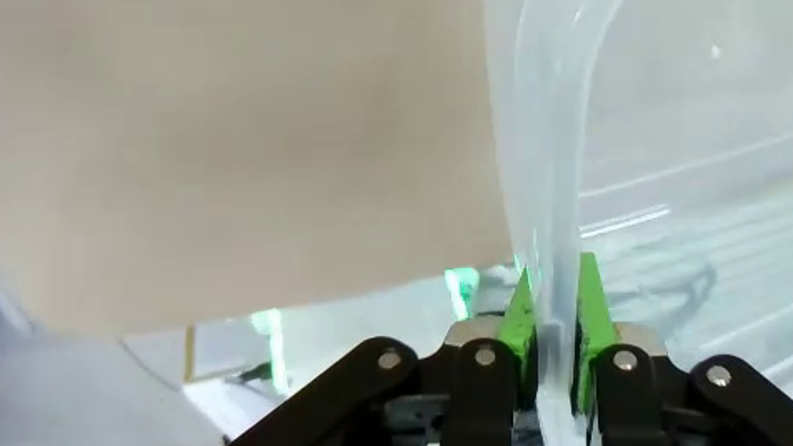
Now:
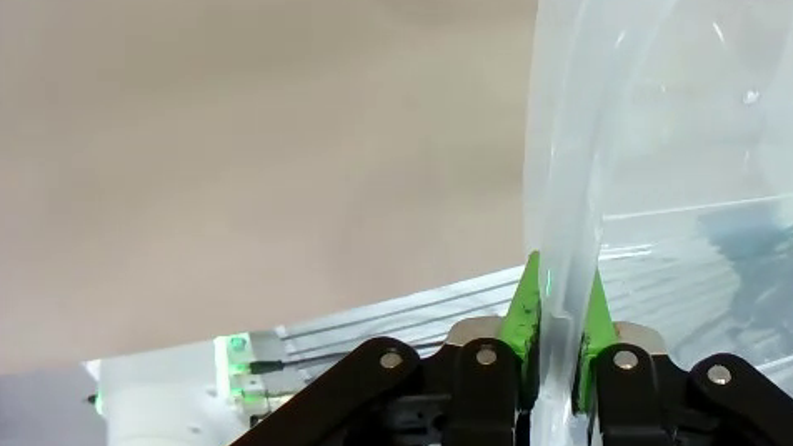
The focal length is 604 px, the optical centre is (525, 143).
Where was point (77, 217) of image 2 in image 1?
[497, 25]
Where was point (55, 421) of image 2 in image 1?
[83, 421]
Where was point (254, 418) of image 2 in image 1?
hidden
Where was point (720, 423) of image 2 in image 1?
on the gripper
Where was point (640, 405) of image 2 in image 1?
on the gripper
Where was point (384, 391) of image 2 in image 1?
on the gripper
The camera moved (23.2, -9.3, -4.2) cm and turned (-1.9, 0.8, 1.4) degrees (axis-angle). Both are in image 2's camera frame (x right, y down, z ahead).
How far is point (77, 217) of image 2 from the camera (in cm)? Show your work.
Match in image 1: (497, 25)
Lens distortion: too large to triangulate
Estimated depth ≈ 26.7 cm
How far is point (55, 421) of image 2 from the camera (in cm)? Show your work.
Match in image 1: (83, 421)
Lens distortion: too large to triangulate
Estimated depth ≈ 166.9 cm
